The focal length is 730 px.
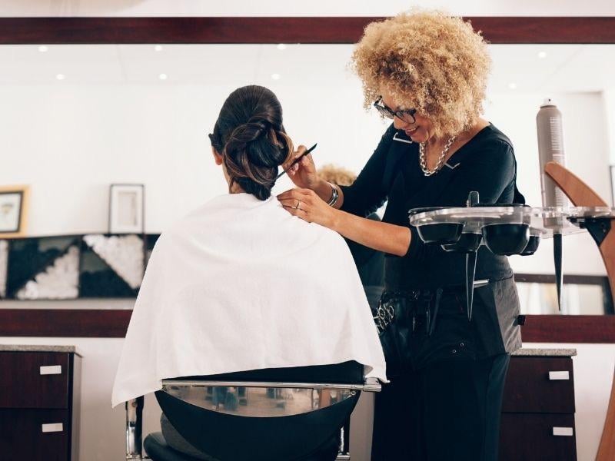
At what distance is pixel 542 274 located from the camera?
298cm

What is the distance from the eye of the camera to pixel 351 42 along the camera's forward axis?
10.1ft

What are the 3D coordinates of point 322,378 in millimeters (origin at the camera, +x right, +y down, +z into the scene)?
(31, 309, 1518)

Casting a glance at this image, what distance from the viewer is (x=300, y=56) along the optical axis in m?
3.08

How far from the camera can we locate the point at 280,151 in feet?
5.64

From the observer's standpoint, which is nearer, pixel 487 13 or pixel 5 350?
pixel 5 350

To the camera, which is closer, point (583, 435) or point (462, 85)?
point (462, 85)

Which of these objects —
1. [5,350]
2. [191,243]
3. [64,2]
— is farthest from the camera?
[64,2]

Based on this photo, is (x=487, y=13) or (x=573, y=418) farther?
(x=487, y=13)

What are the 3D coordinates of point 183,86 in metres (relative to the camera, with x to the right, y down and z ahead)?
(-0.52, -0.60, 3.05)

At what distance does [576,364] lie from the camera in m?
2.94

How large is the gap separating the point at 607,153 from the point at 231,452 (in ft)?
7.40

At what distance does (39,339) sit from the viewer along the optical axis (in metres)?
2.91

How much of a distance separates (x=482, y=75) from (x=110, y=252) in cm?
175

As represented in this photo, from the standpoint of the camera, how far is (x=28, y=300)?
292 centimetres

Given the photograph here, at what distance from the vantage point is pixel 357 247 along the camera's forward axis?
2.60 meters

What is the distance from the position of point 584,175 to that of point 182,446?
219 cm

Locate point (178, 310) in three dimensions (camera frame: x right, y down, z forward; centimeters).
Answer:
(-27, 17, 150)

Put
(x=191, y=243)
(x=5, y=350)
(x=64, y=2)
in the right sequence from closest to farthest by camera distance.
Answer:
(x=191, y=243), (x=5, y=350), (x=64, y=2)

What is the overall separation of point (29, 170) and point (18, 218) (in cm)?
20

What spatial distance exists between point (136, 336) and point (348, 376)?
461 mm

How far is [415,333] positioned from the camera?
169cm

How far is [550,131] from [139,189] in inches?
73.7
